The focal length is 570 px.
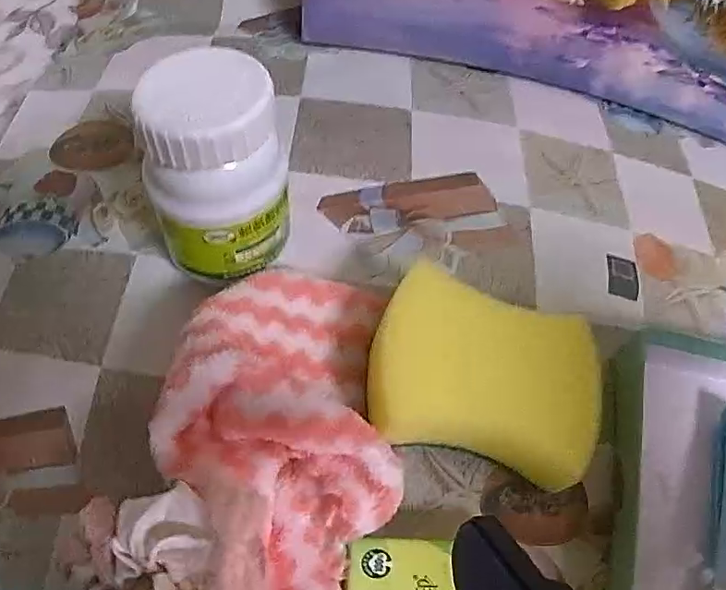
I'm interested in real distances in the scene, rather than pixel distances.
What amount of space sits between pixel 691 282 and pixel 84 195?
1.150 feet

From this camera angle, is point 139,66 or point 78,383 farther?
point 139,66

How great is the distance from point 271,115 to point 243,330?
81 millimetres

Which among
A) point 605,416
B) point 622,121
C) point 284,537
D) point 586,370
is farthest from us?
point 622,121

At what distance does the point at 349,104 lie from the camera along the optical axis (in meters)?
0.331

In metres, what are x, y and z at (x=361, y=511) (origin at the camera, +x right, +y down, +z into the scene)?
(0.002, 0.073, 0.184)

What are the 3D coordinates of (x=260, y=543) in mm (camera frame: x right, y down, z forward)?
(-26, 68, 143)

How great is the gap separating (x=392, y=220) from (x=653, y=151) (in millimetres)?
206

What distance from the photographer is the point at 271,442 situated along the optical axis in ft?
0.610

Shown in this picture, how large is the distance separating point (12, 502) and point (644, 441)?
27.4 centimetres

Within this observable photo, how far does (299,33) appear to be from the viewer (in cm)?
36.5

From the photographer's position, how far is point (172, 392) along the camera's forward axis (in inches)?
7.12

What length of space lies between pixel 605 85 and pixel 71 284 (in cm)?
36.3

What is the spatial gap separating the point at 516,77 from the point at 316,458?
29.7 cm

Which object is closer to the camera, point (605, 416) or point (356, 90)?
point (605, 416)

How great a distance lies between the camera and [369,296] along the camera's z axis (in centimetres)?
25.3

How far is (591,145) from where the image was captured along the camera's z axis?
0.338 metres

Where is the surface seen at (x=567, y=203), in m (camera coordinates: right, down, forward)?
(0.120, -0.054, 0.311)

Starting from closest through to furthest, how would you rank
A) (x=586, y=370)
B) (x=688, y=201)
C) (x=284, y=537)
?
(x=284, y=537) < (x=586, y=370) < (x=688, y=201)

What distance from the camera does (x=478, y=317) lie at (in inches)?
8.90

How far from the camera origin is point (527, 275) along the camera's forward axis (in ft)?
0.931

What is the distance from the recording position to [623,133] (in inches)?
13.78

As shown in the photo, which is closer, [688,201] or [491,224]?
[491,224]
